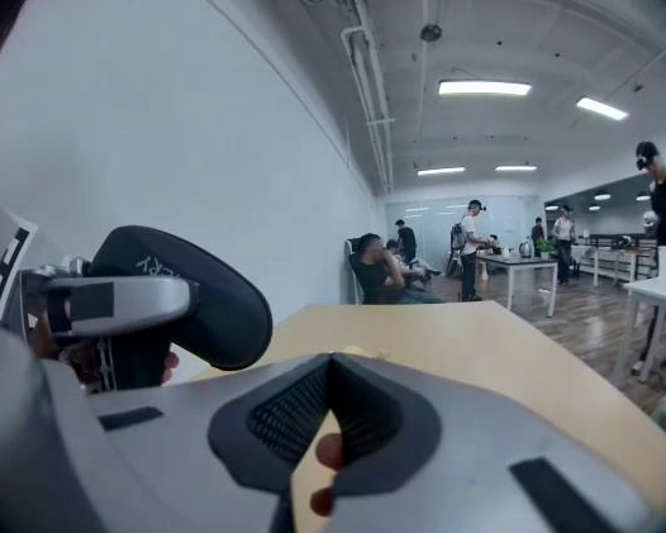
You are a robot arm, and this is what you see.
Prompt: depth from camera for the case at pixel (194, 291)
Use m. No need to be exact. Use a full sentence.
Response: Along the camera's viewing axis, the case at pixel (194, 291) is 0.10 m out.

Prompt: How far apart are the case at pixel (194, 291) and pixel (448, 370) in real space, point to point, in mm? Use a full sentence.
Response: As the crow flies, the case at pixel (194, 291) to pixel (448, 370) is 525 mm.

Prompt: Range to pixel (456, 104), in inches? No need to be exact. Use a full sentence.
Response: From the viewpoint of this photo, pixel (456, 104) is 91 in away.

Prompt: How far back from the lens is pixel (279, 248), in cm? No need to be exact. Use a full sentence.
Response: The distance from the camera to pixel (279, 248) is 89 cm.

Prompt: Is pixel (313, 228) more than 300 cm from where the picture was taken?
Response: no

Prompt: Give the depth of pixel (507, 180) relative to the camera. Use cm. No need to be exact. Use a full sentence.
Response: The range from the camera to pixel (507, 180) is 363 cm.

